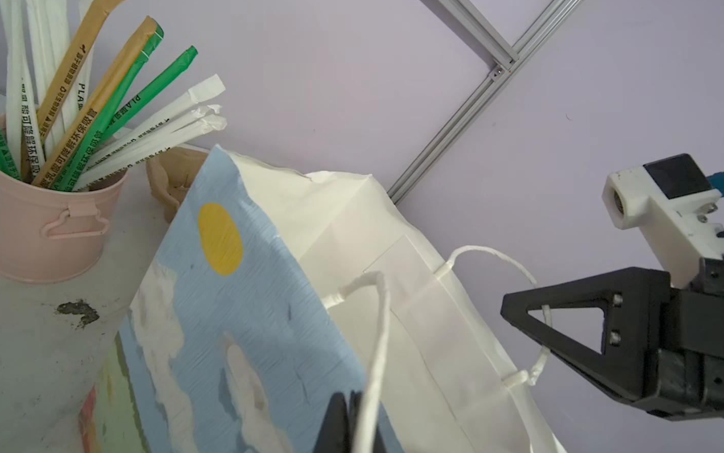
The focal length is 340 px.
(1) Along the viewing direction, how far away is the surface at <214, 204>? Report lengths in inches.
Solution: Looks like 5.5 inches.
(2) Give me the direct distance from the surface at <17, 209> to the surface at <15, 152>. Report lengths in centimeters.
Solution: They're about 5.2 centimeters apart.
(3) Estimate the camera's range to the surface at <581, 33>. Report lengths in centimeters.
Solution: Around 63.6 centimeters.
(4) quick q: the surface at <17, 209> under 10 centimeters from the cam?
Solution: nope
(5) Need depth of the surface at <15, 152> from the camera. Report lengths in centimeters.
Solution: Roughly 26.7 centimeters from the viewpoint.
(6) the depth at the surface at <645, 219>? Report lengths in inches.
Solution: About 9.0 inches.
